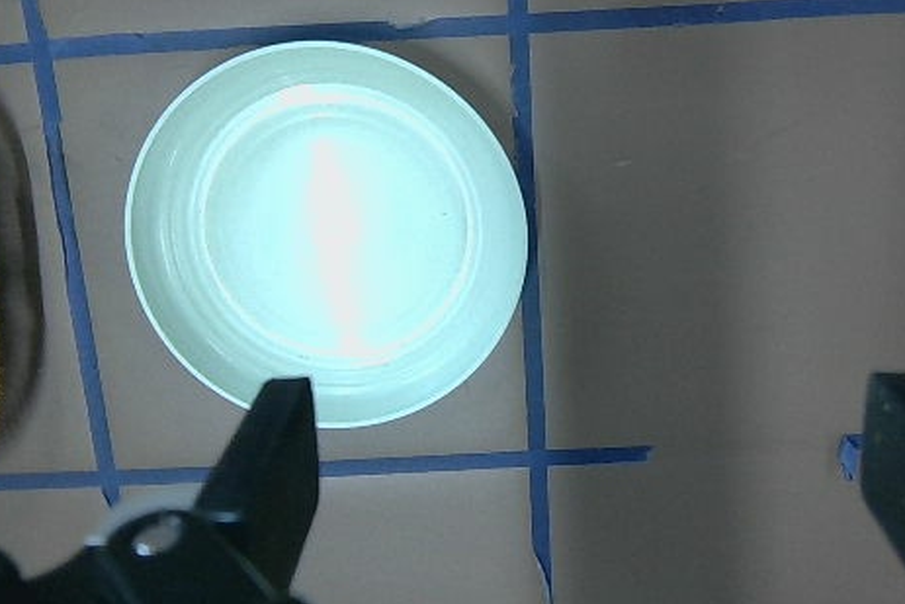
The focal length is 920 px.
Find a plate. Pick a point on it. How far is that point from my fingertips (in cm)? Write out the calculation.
Where the fingertips would meet: at (587, 400), depth ≈ 15.9 cm
Plate: at (325, 229), depth ≈ 46.9 cm
Forward = object depth - fingertip depth = 46.9 - 15.9 = 31.0 cm
Right of the fingertips ≈ -11.2 cm
Down from the fingertips ≈ -1.2 cm
Distance = √(forward² + right² + down²) = √(31.0² + (-11.2)² + (-1.2)²) = 33.0 cm
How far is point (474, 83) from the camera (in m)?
0.459
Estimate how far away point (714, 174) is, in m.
0.470
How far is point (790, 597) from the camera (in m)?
0.525
